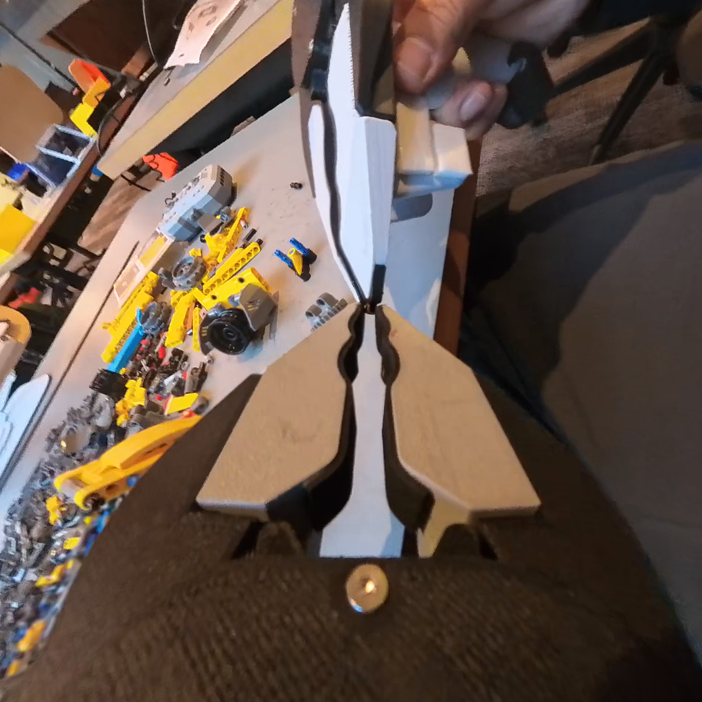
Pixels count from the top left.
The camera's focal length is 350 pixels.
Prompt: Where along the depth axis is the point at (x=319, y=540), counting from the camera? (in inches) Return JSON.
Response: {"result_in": 6.8}

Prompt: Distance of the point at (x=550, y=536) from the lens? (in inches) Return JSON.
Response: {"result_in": 2.3}

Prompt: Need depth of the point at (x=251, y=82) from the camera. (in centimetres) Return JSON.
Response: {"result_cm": 49.4}

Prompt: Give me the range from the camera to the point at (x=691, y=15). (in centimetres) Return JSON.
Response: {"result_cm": 61.3}

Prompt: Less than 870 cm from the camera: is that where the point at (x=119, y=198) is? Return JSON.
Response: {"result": true}

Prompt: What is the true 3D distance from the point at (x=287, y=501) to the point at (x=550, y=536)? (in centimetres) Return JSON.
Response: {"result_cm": 4.6}

